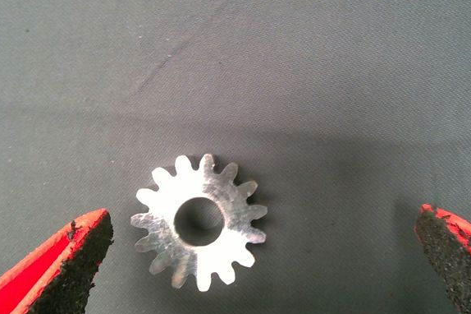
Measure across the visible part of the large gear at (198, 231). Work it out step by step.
Actual size ≈ 3.8 cm
Opposite edges: (198, 167), (198, 288)
Size in the image = 288 − 167 = 121 px
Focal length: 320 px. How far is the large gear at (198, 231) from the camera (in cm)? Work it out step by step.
Depth = focal length × actual size ÷ size in the image = 320 × 3.8 ÷ 121 = 10.0 cm
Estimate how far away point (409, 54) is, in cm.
12.4
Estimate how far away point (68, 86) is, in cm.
12.1
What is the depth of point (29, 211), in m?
0.118
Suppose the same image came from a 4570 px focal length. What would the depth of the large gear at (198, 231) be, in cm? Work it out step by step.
Depth = focal length × actual size ÷ size in the image = 4570 × 3.8 ÷ 121 = 143.5 cm
